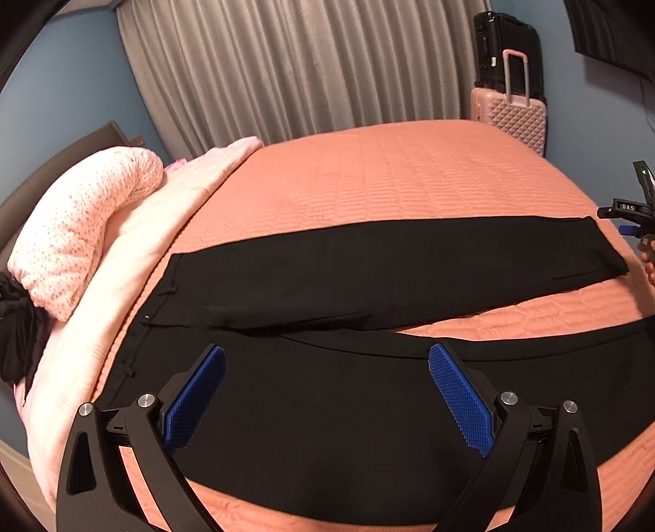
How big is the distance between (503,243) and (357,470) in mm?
379

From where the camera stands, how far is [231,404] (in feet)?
0.823

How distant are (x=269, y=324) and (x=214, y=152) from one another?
1163mm

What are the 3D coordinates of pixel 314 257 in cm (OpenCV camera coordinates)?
(-2.6, -2.7, 40.3)

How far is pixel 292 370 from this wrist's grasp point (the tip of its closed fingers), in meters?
0.166

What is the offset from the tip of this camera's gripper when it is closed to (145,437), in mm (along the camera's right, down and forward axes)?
(-53, 13, -84)

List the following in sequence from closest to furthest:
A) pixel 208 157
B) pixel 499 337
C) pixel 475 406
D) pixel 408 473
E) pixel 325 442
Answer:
pixel 475 406, pixel 408 473, pixel 325 442, pixel 499 337, pixel 208 157

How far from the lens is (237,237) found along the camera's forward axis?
1.685 ft

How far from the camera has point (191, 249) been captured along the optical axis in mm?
533

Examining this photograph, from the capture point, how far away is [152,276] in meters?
0.495

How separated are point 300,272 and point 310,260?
0.027 meters

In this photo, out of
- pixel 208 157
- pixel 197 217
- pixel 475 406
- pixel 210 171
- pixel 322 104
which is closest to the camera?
pixel 475 406

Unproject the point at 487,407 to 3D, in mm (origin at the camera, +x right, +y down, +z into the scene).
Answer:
(52, 44, 63)

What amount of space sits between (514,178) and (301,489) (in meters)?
0.737

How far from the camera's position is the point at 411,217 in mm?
437

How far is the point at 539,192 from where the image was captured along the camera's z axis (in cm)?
42.2

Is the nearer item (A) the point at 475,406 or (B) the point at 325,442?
(A) the point at 475,406

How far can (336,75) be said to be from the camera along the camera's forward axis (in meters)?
1.116

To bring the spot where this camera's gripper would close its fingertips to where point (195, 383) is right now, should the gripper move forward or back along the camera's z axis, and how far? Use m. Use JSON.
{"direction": "back", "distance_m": 0.051}

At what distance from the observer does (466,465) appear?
0.157 metres

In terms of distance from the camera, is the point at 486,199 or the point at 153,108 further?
the point at 153,108

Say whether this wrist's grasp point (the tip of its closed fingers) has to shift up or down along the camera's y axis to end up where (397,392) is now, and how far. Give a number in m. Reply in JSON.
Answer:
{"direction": "down", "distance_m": 0.085}

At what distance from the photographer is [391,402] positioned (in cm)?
22.4

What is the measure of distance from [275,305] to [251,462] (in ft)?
0.652

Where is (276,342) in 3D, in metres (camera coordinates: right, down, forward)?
(-0.067, 0.084, 0.301)

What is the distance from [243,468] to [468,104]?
1.803m

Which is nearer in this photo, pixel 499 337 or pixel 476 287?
pixel 499 337
